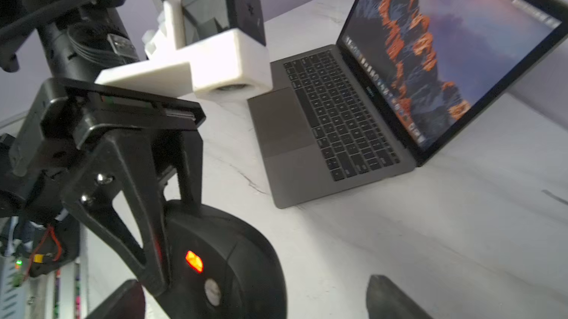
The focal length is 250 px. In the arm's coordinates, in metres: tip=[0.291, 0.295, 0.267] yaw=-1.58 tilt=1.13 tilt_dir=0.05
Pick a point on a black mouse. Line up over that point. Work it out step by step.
Black mouse: at (232, 299)
Where the gripper would land: (255, 294)
Offset right in the picture ≈ -0.010 m
Offset up in the picture ≈ 0.000 m
Picture right, in the arm's axes = (cos(yaw), sin(yaw)) = (cos(-1.58), sin(-1.58)) = (-0.009, -1.000)
Picture up, in the arm's axes = (-sin(yaw), cos(yaw)) = (1.000, -0.009)
Move = offset right × picture right + offset up × picture up = -0.010 × (-0.009, -1.000) + 0.000 × (1.000, -0.009) = (0.000, 0.010) m
New position = tip + move = (0.291, 0.295) + (0.000, 0.010) = (0.291, 0.305) m
Distance to move = √(0.000² + 0.010²) = 0.010 m
Lined up before the move (within 0.02 m)? 0.010 < 0.02, so yes
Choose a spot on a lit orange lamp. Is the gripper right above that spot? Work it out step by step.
Lit orange lamp: at (194, 261)
Where the gripper would land: (255, 294)
Offset right in the picture ≈ -0.029 m
Offset up in the picture ≈ 0.015 m
Picture right, in the arm's axes = (cos(yaw), sin(yaw)) = (cos(-1.58), sin(-1.58)) = (-0.009, -1.000)
Picture up, in the arm's axes = (-sin(yaw), cos(yaw)) = (1.000, -0.009)
Move = offset right × picture right + offset up × picture up = -0.029 × (-0.009, -1.000) + 0.015 × (1.000, -0.009) = (0.015, 0.029) m
New position = tip + move = (0.291, 0.295) + (0.015, 0.029) = (0.306, 0.324) m
Distance to move = √(0.015² + 0.029²) = 0.033 m
Lined up (within 0.02 m)? 0.033 ≥ 0.02, so no
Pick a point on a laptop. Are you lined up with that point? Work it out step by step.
Laptop: at (287, 146)
Where the gripper would land: (255, 294)
Offset right in the picture ≈ 0.025 m
Offset up in the picture ≈ 0.243 m
Picture right, in the arm's axes = (cos(yaw), sin(yaw)) = (cos(-1.58), sin(-1.58)) = (-0.009, -1.000)
Picture up, in the arm's axes = (-sin(yaw), cos(yaw)) = (1.000, -0.009)
Move = offset right × picture right + offset up × picture up = 0.025 × (-0.009, -1.000) + 0.243 × (1.000, -0.009) = (0.243, -0.027) m
New position = tip + move = (0.291, 0.295) + (0.243, -0.027) = (0.534, 0.268) m
Distance to move = √(0.243² + (-0.027)²) = 0.244 m
Lined up (within 0.02 m)? 0.244 ≥ 0.02, so no
